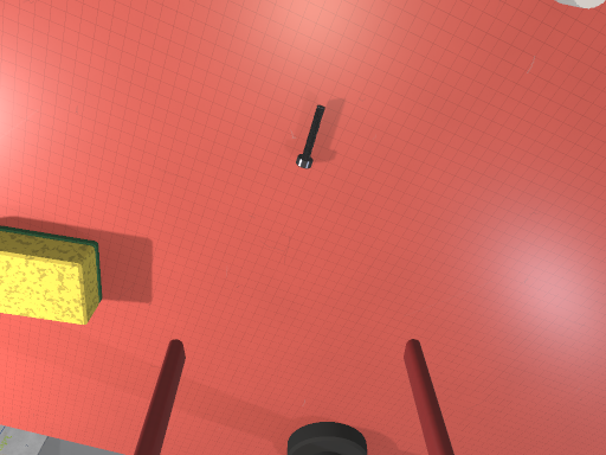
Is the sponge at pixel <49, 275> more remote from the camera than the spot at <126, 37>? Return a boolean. True
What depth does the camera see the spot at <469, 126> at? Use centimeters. 29.6 cm.
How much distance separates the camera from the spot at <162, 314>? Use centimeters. 39.4 cm.
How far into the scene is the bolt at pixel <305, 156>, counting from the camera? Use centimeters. 30.2 cm.
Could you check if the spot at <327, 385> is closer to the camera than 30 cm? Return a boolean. False
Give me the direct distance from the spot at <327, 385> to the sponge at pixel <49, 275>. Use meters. 0.273 m.
